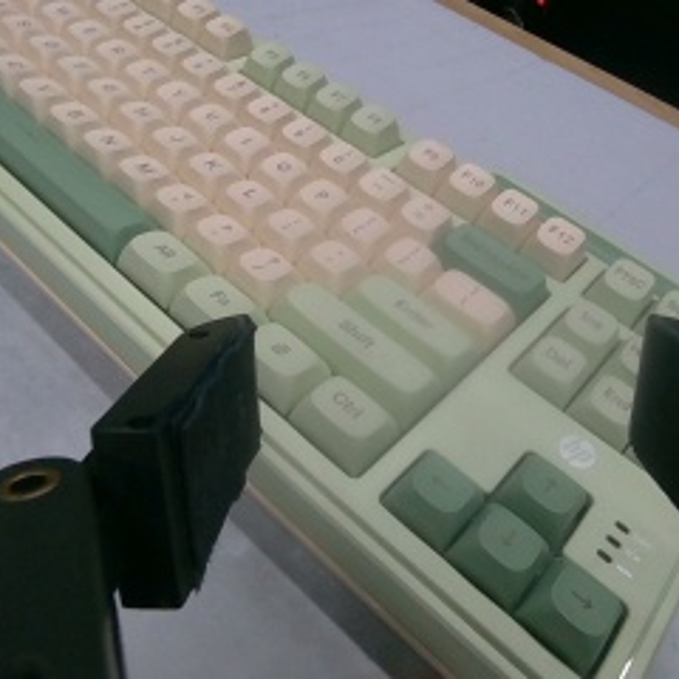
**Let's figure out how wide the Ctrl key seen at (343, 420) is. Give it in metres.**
0.02m

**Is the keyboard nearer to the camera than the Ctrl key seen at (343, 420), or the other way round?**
The Ctrl key

